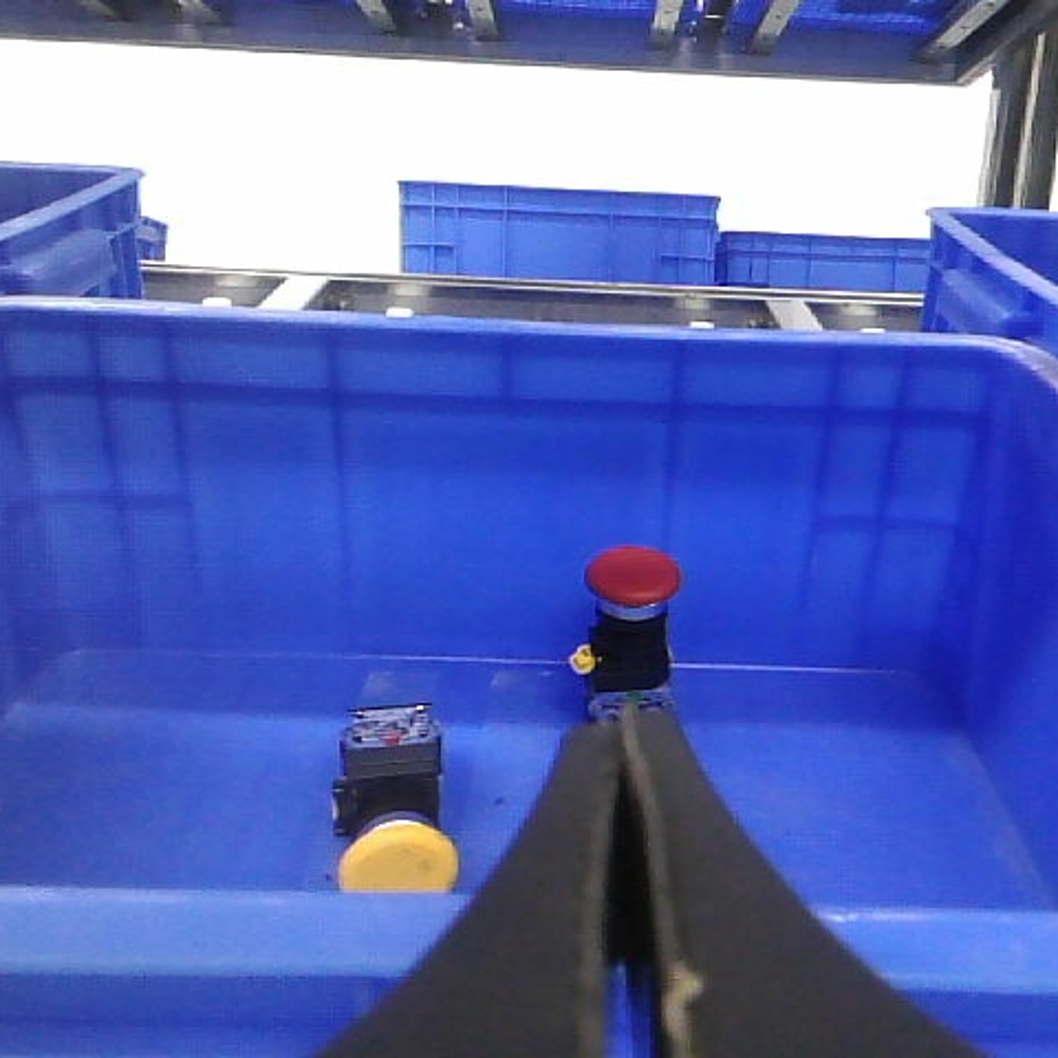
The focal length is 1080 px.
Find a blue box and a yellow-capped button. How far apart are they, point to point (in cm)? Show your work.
Blue box: at (378, 933), depth ~ 14.9 cm
Yellow-capped button: at (395, 825), depth ~ 32.3 cm
Difference across the image ~ 4.9 cm
Depth difference = 32.3 - 14.9 = 17.4 cm
Total distance = sqrt(difference across the image**2 + depth difference**2) = sqrt(4.9**2 + 17.4**2) = 18.1 cm
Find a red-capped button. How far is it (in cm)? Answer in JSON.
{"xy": [631, 609], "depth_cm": 39.4}
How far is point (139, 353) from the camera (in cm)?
40.0
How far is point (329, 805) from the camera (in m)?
0.372
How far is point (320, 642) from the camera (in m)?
0.452
